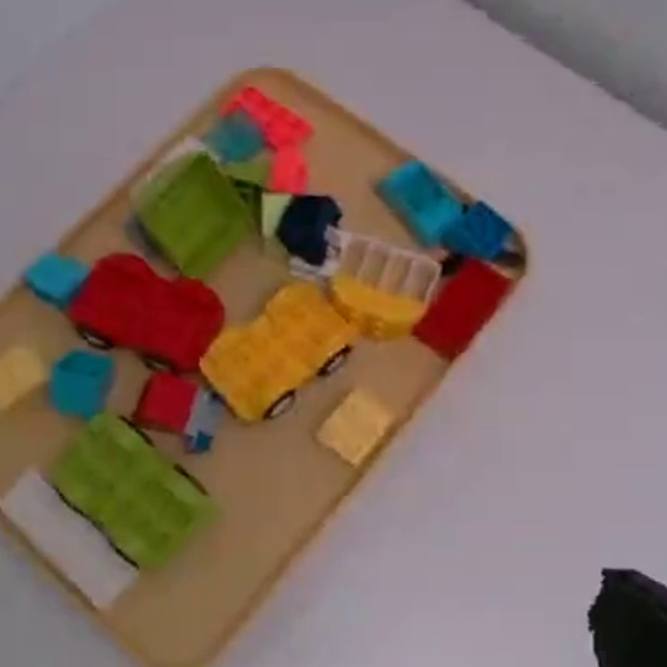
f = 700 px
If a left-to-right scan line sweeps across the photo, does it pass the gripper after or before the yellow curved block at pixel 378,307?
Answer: Before
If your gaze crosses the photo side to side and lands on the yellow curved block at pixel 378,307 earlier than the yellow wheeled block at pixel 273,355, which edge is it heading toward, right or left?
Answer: Left
